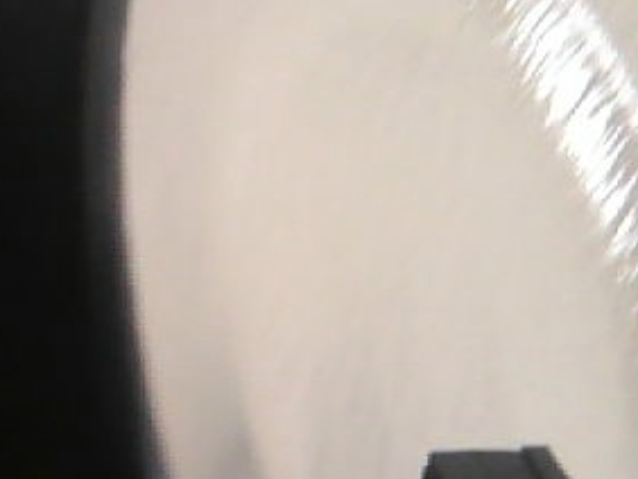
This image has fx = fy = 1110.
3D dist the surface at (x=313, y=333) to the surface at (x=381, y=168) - 4.3 cm
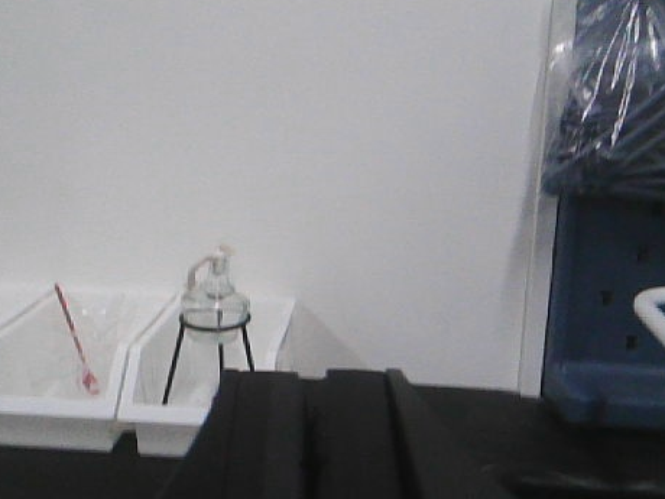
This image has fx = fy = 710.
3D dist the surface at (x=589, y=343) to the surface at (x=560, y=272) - 9.7 cm
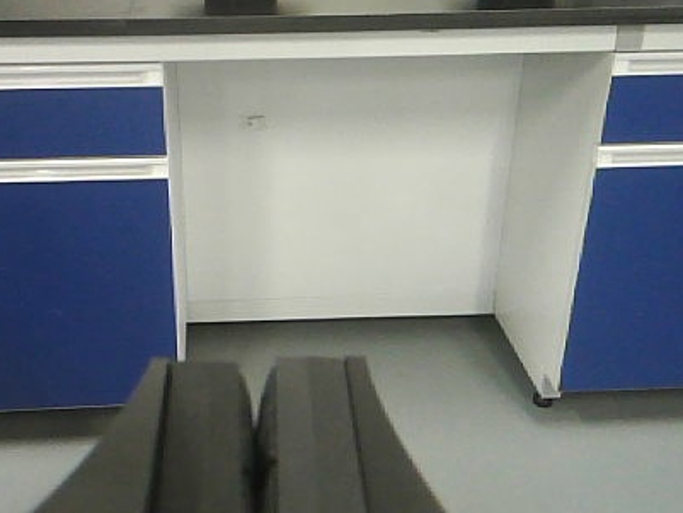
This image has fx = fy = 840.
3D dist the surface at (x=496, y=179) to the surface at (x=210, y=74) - 61.9 cm
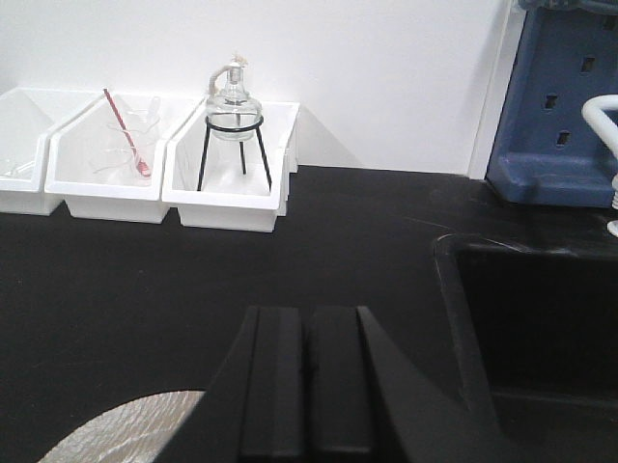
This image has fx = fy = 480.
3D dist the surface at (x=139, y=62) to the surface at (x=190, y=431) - 79.8 cm
